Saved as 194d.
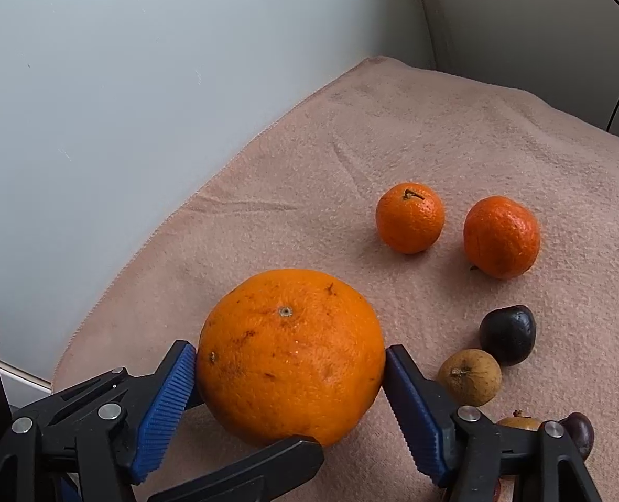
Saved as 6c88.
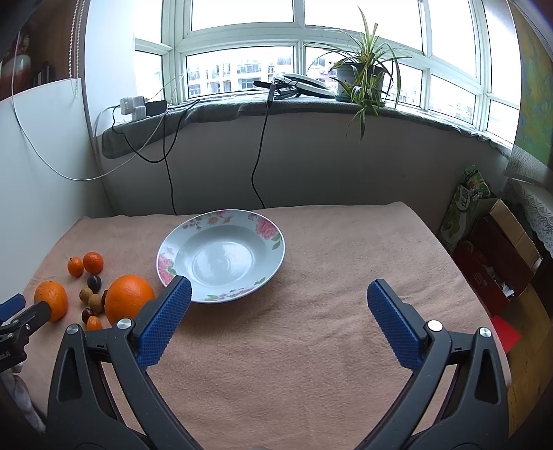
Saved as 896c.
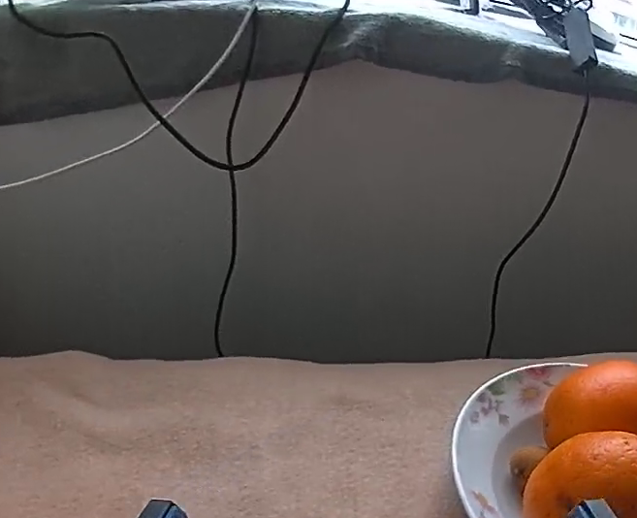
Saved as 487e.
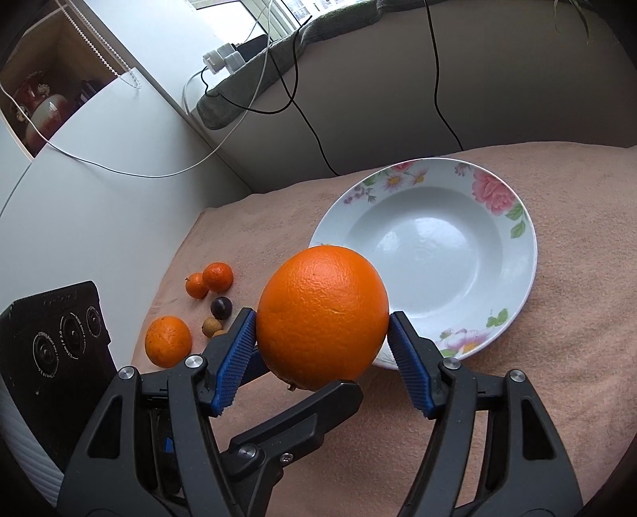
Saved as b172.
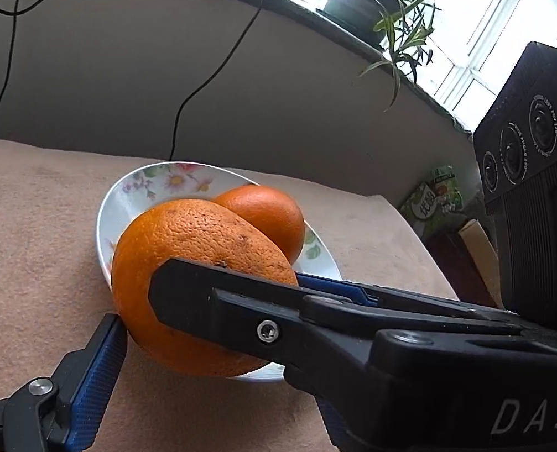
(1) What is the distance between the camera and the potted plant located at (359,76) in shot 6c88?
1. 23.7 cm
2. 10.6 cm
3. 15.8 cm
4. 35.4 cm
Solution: 4
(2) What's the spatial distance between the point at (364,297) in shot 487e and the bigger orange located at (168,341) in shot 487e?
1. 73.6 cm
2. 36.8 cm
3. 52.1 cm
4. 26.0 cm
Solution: 4
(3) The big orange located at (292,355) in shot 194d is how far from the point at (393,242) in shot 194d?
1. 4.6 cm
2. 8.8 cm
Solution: 2
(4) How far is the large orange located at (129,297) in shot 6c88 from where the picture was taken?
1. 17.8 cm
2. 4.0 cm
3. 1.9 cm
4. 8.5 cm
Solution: 1
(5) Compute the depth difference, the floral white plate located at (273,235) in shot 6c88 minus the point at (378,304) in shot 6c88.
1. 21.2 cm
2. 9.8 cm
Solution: 1
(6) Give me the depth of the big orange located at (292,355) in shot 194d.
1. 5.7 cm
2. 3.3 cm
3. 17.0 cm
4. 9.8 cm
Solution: 4
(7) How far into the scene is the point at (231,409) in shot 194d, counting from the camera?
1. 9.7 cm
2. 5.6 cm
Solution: 1
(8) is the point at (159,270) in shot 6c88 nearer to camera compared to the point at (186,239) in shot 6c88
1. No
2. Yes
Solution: 2
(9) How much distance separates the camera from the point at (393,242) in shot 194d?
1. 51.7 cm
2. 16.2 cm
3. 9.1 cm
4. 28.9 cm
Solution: 2
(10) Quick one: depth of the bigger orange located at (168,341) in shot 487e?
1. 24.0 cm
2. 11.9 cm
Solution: 1
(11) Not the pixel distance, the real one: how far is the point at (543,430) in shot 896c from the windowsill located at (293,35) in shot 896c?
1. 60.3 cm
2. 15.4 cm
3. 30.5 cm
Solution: 3
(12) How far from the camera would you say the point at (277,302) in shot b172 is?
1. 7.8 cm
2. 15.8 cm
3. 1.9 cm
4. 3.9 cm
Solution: 1
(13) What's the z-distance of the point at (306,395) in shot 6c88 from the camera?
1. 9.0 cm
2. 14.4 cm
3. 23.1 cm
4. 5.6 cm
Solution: 2
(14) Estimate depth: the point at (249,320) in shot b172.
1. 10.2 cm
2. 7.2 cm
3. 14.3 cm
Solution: 2
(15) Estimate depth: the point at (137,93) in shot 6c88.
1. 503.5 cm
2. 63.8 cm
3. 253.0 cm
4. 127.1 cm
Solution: 2
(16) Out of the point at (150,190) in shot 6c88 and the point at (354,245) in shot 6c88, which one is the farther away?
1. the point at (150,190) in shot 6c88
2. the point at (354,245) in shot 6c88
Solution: 1
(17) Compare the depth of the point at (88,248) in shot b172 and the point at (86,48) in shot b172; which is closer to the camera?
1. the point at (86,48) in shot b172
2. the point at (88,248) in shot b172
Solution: 2
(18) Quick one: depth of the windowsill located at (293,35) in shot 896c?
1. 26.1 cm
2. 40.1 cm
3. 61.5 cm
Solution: 2
